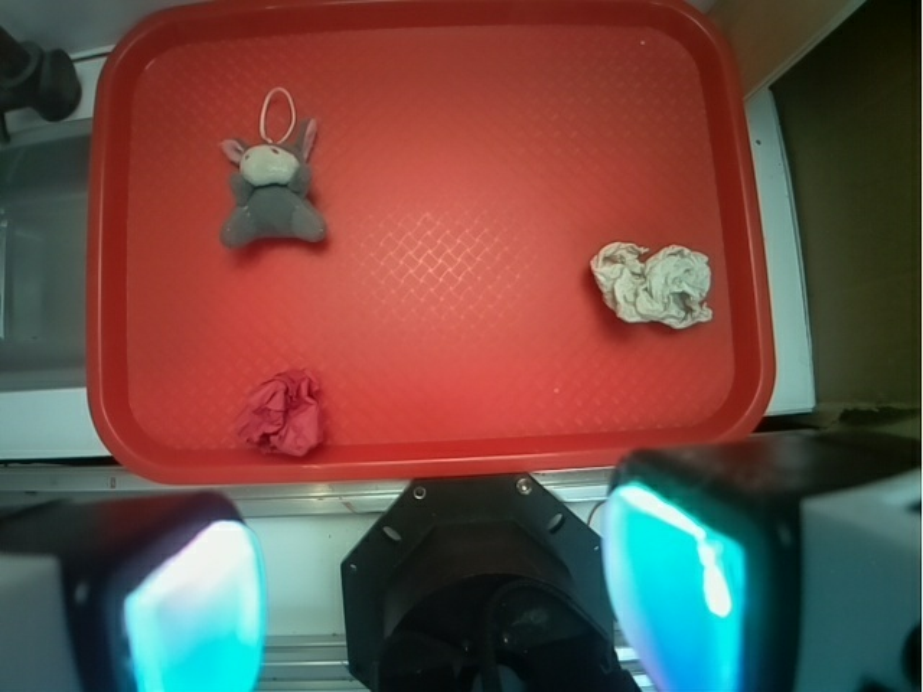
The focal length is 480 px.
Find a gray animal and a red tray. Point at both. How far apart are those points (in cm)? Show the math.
Gray animal: pixel (270, 196), depth ≈ 26.1 cm
Red tray: pixel (478, 87), depth ≈ 29.8 cm
Gap across the image ≈ 14.5 cm
Depth gap = 29.8 − 26.1 = 3.7 cm
Straight-line distance = √(gap across the image² + depth gap²) = √(14.5² + 3.7²) = 15.0 cm
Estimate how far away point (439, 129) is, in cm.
29.7
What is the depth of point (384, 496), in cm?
28.9
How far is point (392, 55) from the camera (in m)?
0.299
